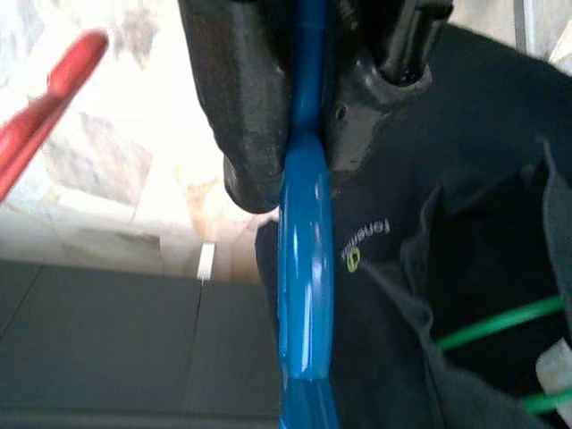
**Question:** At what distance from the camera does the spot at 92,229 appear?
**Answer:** Maybe 93.1 centimetres.

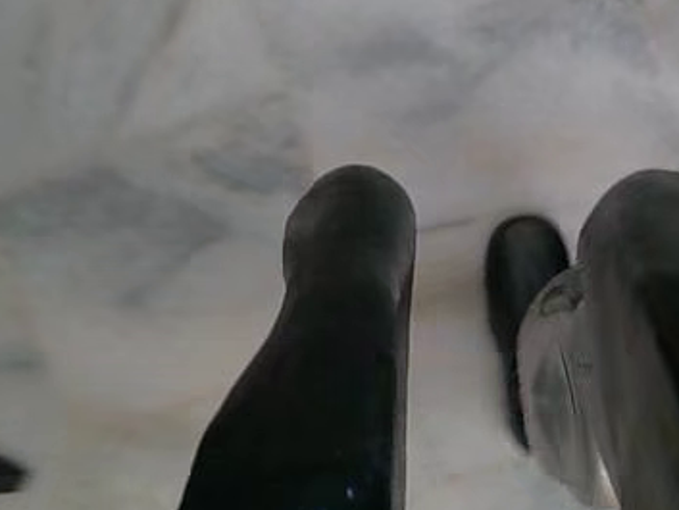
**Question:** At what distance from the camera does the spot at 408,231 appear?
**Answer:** Maybe 9.5 centimetres.

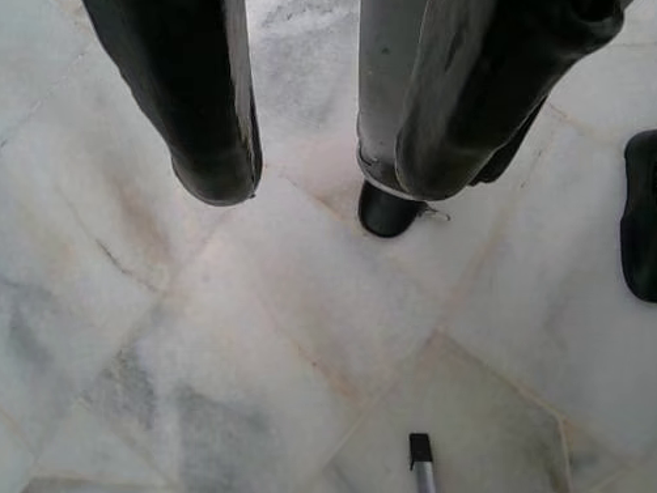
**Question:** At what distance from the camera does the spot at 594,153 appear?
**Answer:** Maybe 56.4 centimetres.

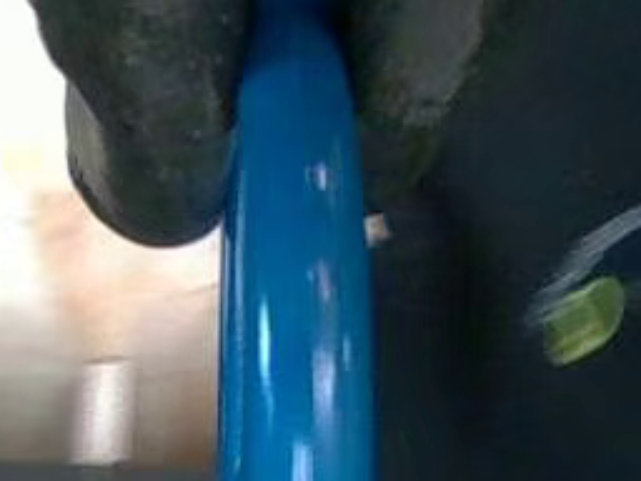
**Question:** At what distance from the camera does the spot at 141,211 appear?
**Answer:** Maybe 8.2 centimetres.

